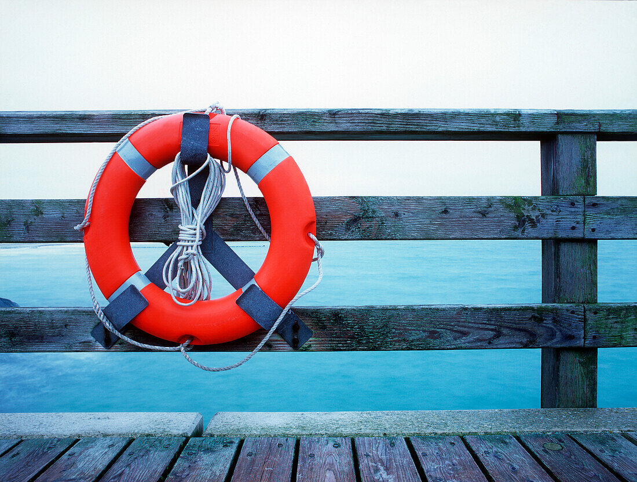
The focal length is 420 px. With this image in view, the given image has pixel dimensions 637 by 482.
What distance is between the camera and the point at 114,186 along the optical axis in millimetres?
1120

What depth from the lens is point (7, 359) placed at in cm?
425

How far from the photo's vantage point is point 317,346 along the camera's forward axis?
119 centimetres

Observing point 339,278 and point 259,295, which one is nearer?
point 259,295

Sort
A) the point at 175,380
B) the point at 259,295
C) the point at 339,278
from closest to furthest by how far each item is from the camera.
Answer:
the point at 259,295 < the point at 175,380 < the point at 339,278

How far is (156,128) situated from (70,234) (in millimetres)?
401

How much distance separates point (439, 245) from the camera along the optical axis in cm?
1747

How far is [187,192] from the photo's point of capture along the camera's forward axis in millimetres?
1122

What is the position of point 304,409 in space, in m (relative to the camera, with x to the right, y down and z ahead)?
(-0.13, 1.58, 3.92)

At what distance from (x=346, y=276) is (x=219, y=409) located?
5217 mm

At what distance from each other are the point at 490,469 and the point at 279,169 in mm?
843

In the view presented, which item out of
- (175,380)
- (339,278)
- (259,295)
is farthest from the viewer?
(339,278)

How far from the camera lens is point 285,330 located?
1157 millimetres

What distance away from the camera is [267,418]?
111 cm

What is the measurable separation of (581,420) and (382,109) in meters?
0.99

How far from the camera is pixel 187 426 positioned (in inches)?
41.3

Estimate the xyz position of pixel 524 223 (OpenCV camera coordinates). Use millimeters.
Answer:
(597, -51, 1213)

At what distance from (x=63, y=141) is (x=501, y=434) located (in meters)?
1.44

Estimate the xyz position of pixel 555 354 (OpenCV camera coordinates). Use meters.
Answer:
(0.70, 0.33, 1.23)

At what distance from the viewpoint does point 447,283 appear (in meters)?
8.27

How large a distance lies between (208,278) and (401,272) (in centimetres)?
867

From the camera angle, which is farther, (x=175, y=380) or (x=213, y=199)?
(x=175, y=380)
